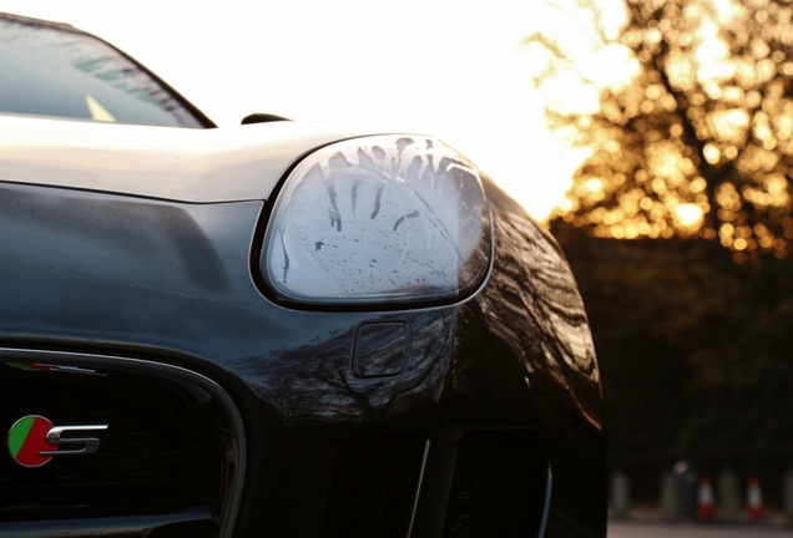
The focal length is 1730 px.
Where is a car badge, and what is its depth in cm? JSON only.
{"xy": [49, 440], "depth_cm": 154.4}
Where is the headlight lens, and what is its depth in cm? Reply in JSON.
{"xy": [378, 226], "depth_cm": 173.7}
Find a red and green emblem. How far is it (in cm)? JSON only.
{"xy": [30, 441], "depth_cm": 154.3}
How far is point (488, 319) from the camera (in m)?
1.699
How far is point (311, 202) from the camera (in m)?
1.756
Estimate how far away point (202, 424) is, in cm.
159.0
